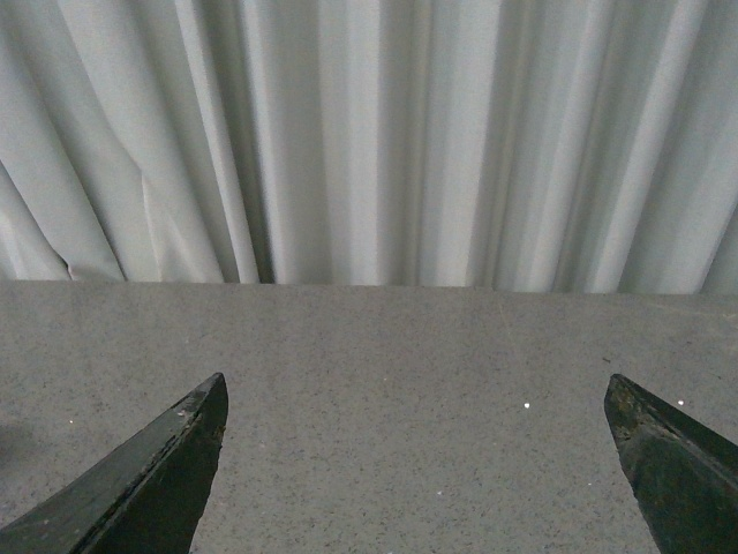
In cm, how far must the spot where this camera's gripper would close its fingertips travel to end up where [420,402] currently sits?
40.1

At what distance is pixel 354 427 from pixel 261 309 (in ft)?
0.827

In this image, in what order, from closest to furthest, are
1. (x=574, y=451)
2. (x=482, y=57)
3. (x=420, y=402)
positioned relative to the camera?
(x=574, y=451) < (x=420, y=402) < (x=482, y=57)

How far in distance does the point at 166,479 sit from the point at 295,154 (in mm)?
582

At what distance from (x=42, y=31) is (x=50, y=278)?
0.354m

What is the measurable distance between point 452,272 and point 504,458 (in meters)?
0.325

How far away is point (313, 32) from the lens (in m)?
0.555

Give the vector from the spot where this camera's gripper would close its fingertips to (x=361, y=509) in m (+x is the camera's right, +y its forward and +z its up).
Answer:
(-0.015, 0.279, -0.166)

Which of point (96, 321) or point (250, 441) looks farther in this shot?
point (96, 321)

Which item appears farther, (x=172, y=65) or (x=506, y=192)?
(x=506, y=192)

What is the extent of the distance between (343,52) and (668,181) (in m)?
0.470

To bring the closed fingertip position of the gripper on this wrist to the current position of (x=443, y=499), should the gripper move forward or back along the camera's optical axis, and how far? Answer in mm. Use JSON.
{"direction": "forward", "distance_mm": 286}

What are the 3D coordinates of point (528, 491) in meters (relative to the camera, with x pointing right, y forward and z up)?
(0.137, 0.392, -0.179)

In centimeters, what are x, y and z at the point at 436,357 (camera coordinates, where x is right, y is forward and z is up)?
(8.0, 54.9, -8.9)

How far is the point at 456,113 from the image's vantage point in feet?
1.896

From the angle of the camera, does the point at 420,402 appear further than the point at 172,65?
No

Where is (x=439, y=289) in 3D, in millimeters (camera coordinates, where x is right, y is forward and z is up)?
(105, 690, -10)

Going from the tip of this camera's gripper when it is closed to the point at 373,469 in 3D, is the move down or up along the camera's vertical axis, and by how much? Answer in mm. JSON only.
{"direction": "down", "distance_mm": 146}

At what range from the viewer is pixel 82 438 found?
0.447m

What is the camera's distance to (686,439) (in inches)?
3.04

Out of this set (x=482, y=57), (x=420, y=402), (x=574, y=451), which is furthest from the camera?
(x=482, y=57)

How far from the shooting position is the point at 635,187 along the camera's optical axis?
1.964 feet

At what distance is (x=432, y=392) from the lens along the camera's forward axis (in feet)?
1.629

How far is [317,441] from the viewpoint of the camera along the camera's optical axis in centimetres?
44.1

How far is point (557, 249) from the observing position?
25.84 inches

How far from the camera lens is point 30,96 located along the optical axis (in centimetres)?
54.7

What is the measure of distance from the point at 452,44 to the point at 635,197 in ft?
1.028
